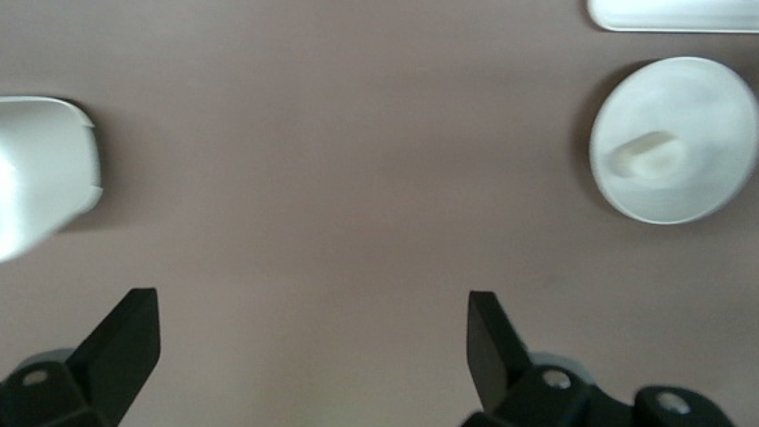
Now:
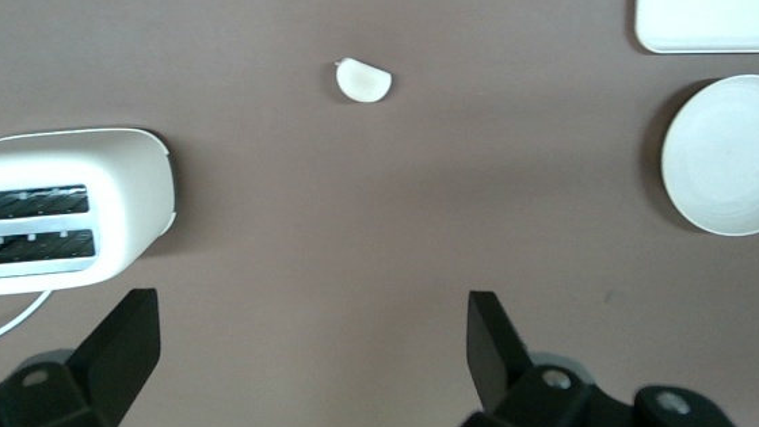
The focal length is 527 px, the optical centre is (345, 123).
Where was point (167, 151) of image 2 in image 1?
[89, 122]
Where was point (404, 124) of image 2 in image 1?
[341, 98]
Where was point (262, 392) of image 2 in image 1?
[194, 368]
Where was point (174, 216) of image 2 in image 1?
[99, 191]
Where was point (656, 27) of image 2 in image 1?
[610, 3]
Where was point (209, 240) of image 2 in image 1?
[136, 215]
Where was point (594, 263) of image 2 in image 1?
[536, 246]
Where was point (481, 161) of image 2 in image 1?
[422, 140]
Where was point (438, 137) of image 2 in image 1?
[377, 113]
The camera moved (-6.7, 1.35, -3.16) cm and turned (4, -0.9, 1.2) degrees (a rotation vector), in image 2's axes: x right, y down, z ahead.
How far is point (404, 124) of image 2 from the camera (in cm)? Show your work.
Match in image 1: (341, 98)
Lens distortion: small
Corrected for the turn = (341, 98) rotated by (-4, 0.9, -1.2) degrees = (349, 135)
Parallax in x = 349 - 404 = -55 px
Pixels from centre = 349 - 345 = 4 px
Depth = (focal length · move right - pixels from centre · move ahead) / parallax = (527 · (-6.7) - 4 · (-3.16)) / (-55) = (-3530.9 - (-12.64)) / (-55) = -3518.26 / (-55) = 64.0 cm
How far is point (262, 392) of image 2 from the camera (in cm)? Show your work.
Match in image 1: (194, 368)
Lens distortion: small
Corrected for the turn = (194, 368) rotated by (-4, 0.9, -1.2) degrees = (203, 416)
Parallax in x = 203 - 262 = -59 px
Pixels from centre = 203 - 345 = -142 px
Depth = (focal length · move right - pixels from centre · move ahead) / parallax = (527 · (-6.7) - (-142) · (-3.16)) / (-59) = (-3530.9 - 448.72) / (-59) = -3979.62 / (-59) = 67.5 cm
